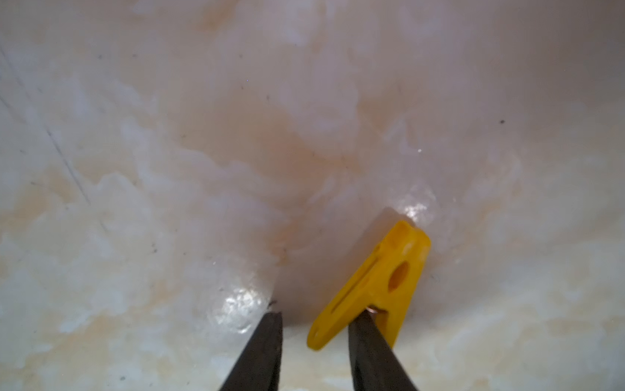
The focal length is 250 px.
depth to the surface at [118, 54] ... 8.0 cm
depth of the surface at [334, 268] ... 9.7 cm
the surface at [184, 212] depth from viewpoint ... 9.2 cm
distance from the surface at [496, 165] to the surface at [334, 268] ... 6.8 cm
the surface at [496, 165] distance to camera ... 8.8 cm
camera-to-surface at [163, 308] distance ... 10.1 cm
